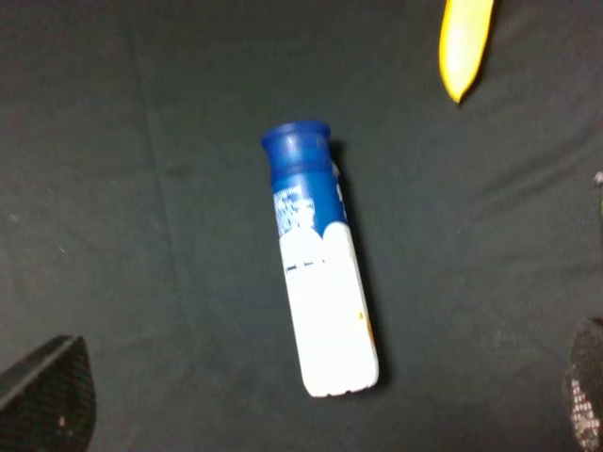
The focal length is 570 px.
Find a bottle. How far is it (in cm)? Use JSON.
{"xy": [320, 301], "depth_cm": 36.4}
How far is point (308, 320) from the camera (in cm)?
36.5
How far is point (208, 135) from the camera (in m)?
0.42
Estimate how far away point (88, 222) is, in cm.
41.1
